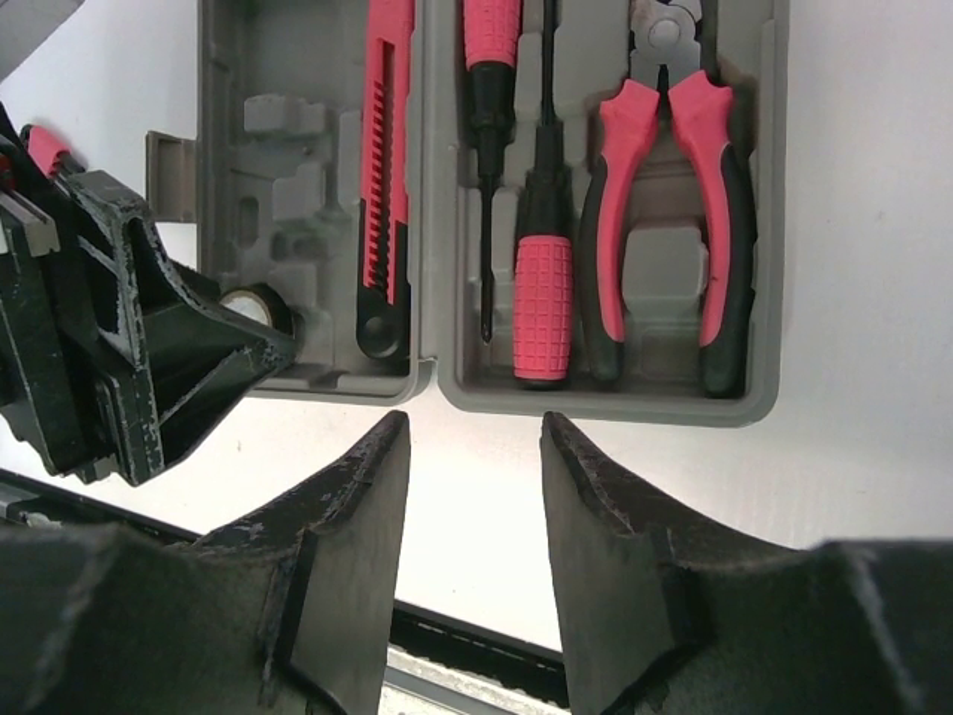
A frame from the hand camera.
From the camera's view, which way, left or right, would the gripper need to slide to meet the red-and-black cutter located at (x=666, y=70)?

Right.

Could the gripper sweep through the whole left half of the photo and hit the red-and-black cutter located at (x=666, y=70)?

No.

